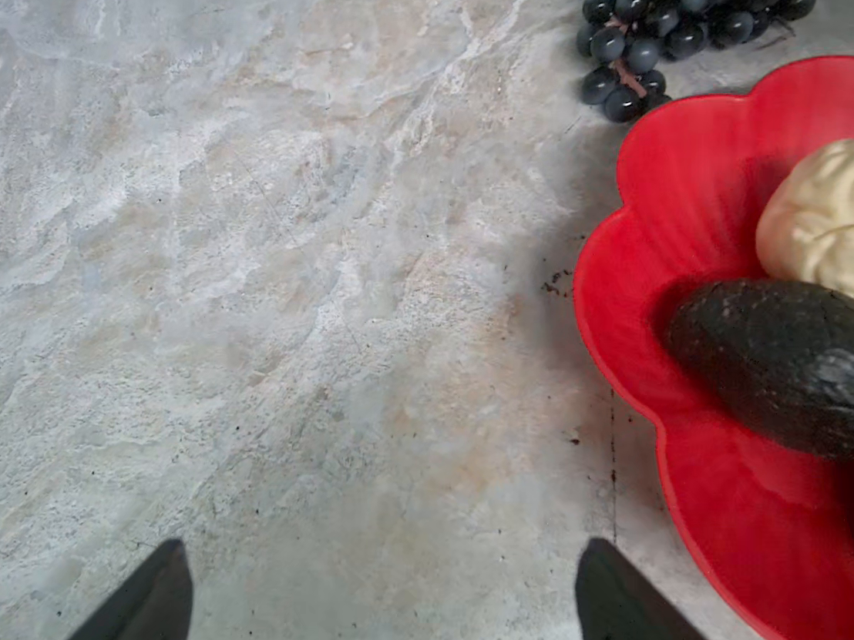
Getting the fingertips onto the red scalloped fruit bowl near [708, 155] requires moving 15.8 cm right, 1.6 cm up and 18.3 cm forward.
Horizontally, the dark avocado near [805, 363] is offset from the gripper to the right.
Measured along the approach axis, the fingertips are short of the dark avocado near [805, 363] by 8.6 cm.
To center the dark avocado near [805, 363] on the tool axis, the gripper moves 15.0 cm right and 2.6 cm down.
